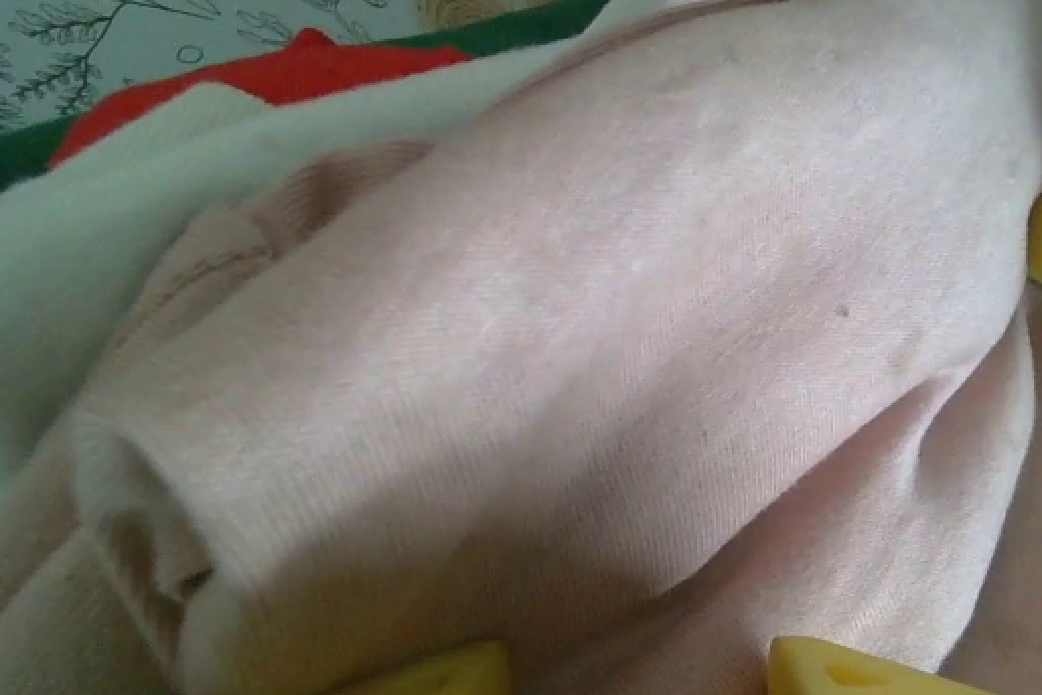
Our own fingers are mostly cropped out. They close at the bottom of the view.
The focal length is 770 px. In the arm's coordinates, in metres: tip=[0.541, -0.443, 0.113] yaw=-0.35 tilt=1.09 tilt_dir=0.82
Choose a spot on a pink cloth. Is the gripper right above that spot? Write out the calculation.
Pink cloth: at (640, 380)
Spot straight below the gripper: (637, 673)
Gap right in the picture: about -0.012 m
Gap up in the picture: about 0.030 m
Picture right, in the arm's axes = (cos(yaw), sin(yaw)) = (cos(-0.35), sin(-0.35)) = (0.939, -0.343)
Picture up, in the arm's axes = (-sin(yaw), cos(yaw)) = (0.343, 0.939)
Move = gap right * picture right + gap up * picture up = -0.012 * (0.939, -0.343) + 0.030 * (0.343, 0.939) = (-0.001, 0.032) m
Target = tip + move = (0.541, -0.443) + (-0.001, 0.032) = (0.540, -0.411) m
Distance to move = sqrt((-0.001)^2 + 0.032^2) = 0.032 m
Lined up (within 0.02 m)? 0.032 >= 0.02, so no
